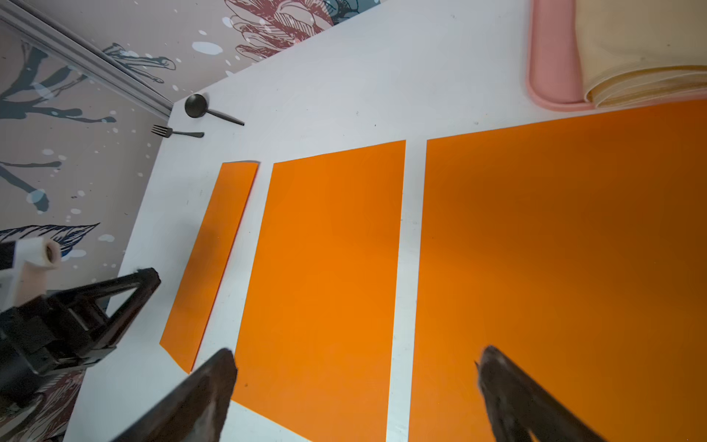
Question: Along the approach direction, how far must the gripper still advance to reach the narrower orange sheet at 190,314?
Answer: ~21.4 centimetres

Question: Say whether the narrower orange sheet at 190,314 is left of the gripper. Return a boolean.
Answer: true

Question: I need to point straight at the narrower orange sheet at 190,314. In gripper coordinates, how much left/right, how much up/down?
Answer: 25.5 centimetres to the left, 20.5 centimetres down

